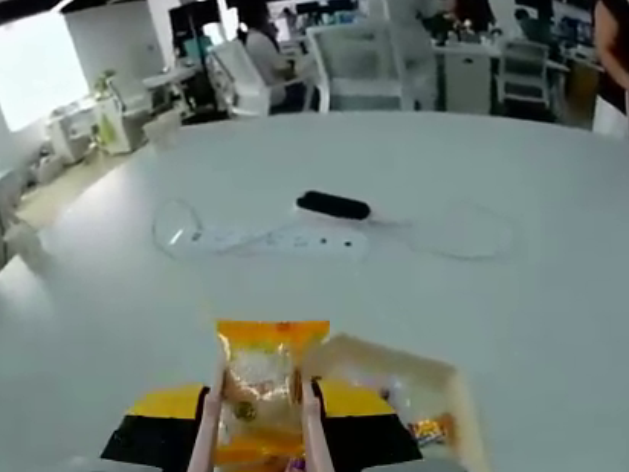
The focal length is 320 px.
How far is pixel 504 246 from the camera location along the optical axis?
38.9 cm

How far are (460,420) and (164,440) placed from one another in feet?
0.793

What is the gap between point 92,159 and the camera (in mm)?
3460

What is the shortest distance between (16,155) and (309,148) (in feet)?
15.091

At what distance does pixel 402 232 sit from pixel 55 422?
497mm

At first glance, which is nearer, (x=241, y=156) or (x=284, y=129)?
(x=241, y=156)

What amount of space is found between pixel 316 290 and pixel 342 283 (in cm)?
3.2

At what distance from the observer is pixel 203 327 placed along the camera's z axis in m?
0.340

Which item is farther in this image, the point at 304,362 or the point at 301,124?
the point at 301,124

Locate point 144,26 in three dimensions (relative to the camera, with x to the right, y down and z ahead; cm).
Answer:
(-304.2, -403.3, 459.8)

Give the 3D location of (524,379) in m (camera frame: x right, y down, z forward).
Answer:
(0.209, 0.134, 0.244)

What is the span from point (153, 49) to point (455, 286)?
21.645 ft

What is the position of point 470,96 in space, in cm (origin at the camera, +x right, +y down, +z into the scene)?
(128.3, -107.7, 220.7)

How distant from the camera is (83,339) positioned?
32.9 cm

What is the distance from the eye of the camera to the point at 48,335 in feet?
1.091

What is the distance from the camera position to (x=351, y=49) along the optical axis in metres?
1.350

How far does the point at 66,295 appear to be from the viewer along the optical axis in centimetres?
39.7

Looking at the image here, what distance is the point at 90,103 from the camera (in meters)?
3.213

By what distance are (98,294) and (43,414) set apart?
20.7 centimetres

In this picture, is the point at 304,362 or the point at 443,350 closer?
the point at 304,362

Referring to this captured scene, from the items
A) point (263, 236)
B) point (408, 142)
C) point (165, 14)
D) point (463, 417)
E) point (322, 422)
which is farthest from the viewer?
point (165, 14)

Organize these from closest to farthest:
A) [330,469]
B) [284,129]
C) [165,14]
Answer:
[330,469] → [284,129] → [165,14]

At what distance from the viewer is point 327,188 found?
1.813 ft
